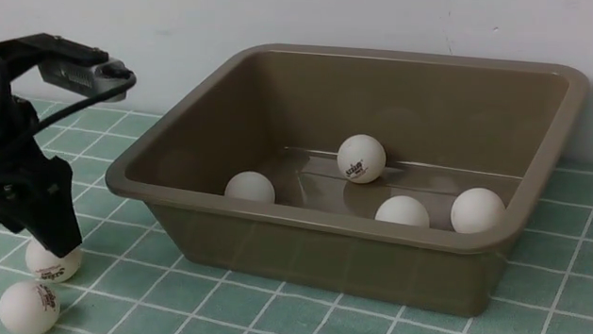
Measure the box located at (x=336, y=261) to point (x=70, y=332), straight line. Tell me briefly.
The distance of the box located at (x=336, y=261) from point (x=70, y=332) is about 207 mm.
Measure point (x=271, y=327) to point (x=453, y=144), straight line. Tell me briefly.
The distance of point (x=271, y=327) from point (x=453, y=144) is about 229 mm.
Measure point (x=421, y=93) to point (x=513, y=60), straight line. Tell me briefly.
The distance of point (x=421, y=93) from point (x=513, y=60) is about 79 mm.
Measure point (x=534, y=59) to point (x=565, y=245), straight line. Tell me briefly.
The distance of point (x=534, y=59) from point (x=565, y=245) is about 155 mm.
